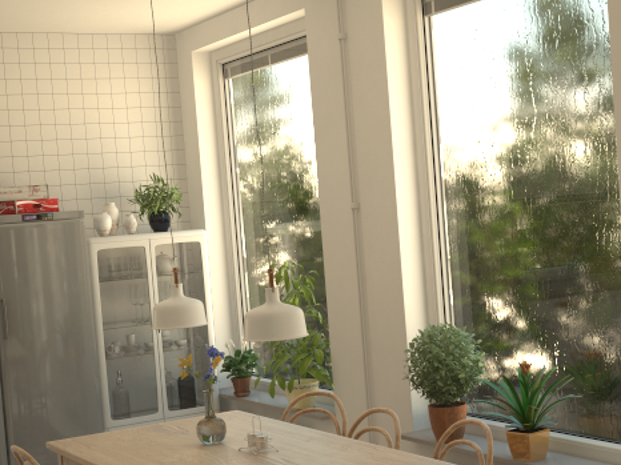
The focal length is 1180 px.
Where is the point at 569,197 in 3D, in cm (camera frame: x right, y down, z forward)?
(109, -15, 493)

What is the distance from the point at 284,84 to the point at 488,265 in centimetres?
216

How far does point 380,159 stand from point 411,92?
361 millimetres

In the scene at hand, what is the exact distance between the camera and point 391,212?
5.83m

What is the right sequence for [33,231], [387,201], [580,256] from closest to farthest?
[580,256] → [387,201] → [33,231]

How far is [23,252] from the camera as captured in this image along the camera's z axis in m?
6.97

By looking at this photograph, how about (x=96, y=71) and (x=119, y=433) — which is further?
(x=96, y=71)

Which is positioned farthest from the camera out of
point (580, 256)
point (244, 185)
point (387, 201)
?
point (244, 185)

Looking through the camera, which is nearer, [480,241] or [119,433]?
[119,433]

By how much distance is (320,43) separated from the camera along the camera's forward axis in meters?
6.32

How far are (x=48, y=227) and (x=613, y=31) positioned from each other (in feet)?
12.6

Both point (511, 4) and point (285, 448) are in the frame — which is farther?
point (511, 4)

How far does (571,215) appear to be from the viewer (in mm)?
4926

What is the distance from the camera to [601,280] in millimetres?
4787

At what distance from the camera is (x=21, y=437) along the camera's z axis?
22.8ft

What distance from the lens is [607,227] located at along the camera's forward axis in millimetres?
4737

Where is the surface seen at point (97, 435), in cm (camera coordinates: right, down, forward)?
(-91, 87, 512)

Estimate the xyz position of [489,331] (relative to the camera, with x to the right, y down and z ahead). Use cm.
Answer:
(84, 46, 548)

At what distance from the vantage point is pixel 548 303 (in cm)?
509

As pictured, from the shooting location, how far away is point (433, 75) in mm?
5728

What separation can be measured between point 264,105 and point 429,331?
241 cm

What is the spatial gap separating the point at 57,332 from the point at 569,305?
3.33m

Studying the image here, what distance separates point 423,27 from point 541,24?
0.88m
